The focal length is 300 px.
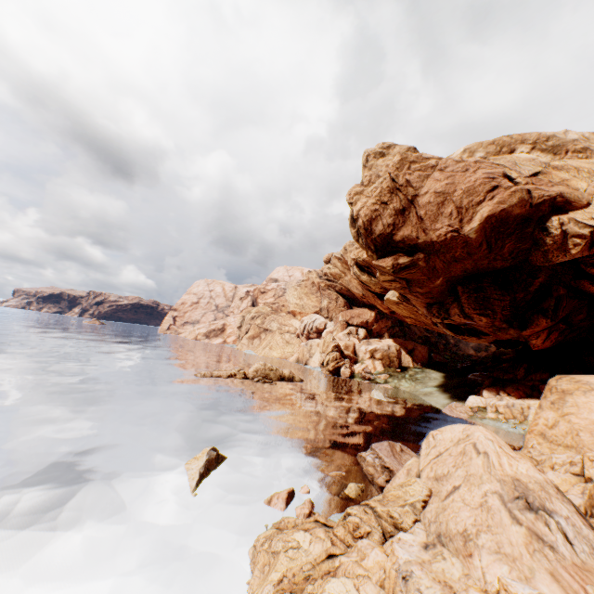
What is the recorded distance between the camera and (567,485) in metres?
7.76

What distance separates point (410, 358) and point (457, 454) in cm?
6435

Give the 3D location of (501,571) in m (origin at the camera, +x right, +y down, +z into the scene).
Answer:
(4.03, 5.40, 5.85)

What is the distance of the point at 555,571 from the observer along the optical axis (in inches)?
218

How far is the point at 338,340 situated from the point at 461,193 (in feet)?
146

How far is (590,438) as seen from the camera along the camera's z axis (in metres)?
8.73

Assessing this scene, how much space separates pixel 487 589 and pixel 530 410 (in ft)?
132

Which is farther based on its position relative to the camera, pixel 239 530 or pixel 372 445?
pixel 372 445

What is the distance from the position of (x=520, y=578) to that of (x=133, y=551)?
11.3 m

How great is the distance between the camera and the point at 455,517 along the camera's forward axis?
7.05 m

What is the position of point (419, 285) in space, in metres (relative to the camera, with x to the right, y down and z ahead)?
(16.68, -1.59, 40.59)

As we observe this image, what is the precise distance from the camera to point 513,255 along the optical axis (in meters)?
34.4

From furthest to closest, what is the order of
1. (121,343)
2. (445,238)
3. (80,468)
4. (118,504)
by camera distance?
(121,343)
(445,238)
(80,468)
(118,504)

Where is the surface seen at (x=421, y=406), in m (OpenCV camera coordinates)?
(17.84, 15.58, 42.44)

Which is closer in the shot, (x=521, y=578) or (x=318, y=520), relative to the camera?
(x=521, y=578)

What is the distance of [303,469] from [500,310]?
33.0 metres

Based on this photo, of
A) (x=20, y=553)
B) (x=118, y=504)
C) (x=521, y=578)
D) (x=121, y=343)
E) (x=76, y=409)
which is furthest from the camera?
(x=121, y=343)

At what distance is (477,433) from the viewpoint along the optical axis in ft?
27.5

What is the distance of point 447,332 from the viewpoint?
45.2m

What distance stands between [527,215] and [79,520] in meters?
42.1

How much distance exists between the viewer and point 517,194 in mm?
30672

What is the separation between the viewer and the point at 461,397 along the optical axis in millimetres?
45125
